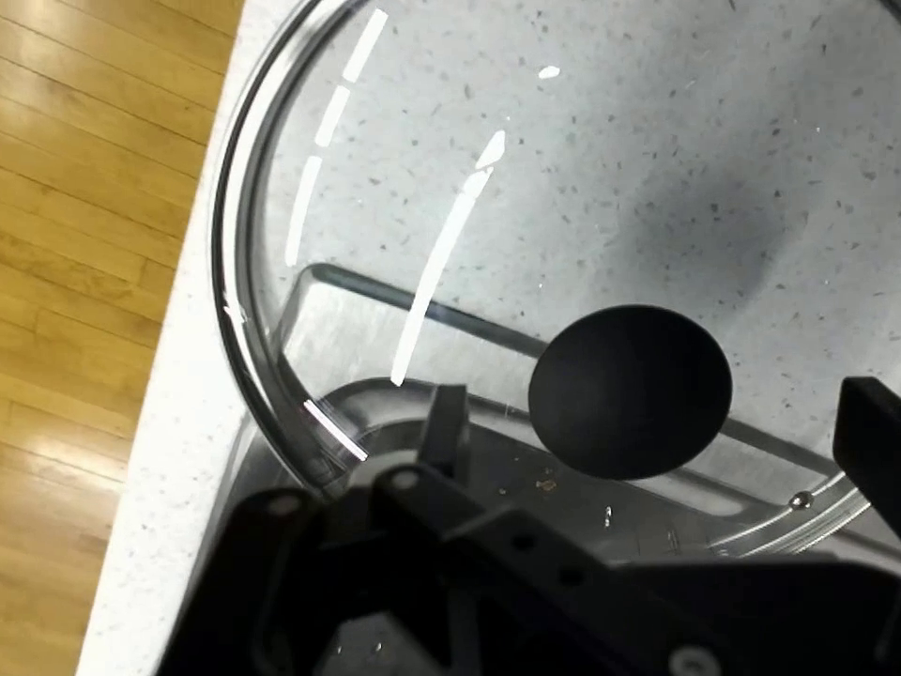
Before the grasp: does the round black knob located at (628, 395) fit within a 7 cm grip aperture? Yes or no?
yes
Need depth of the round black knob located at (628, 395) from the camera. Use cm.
19.4 cm
